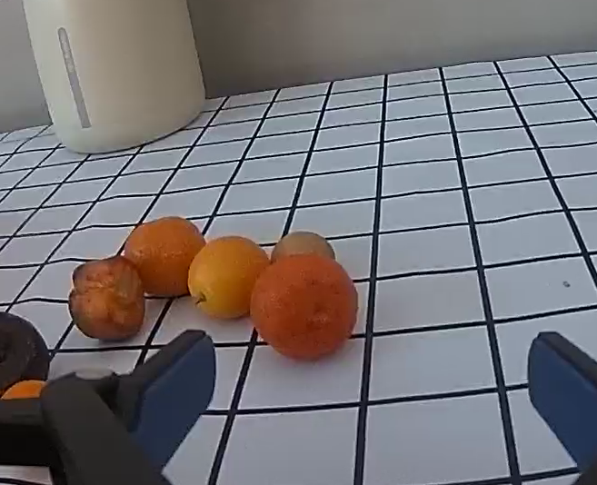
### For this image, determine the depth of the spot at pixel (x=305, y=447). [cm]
Approximately 21.6 centimeters

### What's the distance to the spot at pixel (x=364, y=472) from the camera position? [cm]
Approximately 20.1 centimeters

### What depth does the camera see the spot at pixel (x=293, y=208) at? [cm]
Approximately 37.5 centimeters

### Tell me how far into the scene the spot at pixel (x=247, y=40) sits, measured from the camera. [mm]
Approximately 599 millimeters

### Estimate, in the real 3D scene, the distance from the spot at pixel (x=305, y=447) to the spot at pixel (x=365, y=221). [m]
Approximately 0.156 meters

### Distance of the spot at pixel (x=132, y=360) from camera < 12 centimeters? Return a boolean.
False

